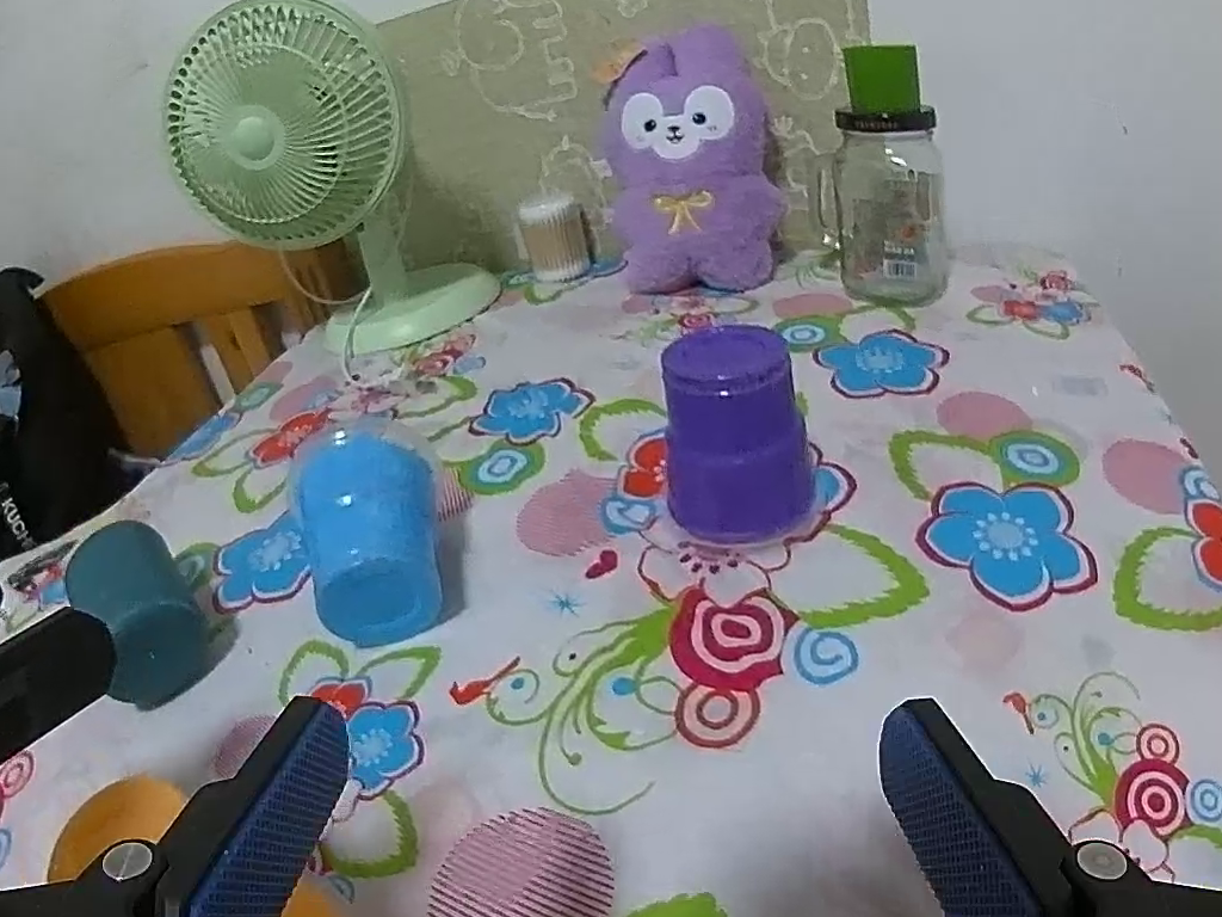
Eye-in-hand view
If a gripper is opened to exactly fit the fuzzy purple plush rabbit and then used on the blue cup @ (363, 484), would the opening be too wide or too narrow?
too wide
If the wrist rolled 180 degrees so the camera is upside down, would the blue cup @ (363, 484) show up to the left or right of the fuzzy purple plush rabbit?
right
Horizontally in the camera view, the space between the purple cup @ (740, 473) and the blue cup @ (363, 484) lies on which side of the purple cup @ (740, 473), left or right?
left
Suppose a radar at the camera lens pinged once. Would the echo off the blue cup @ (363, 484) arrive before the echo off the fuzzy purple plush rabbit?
yes
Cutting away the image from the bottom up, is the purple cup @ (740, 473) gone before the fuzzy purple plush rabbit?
yes
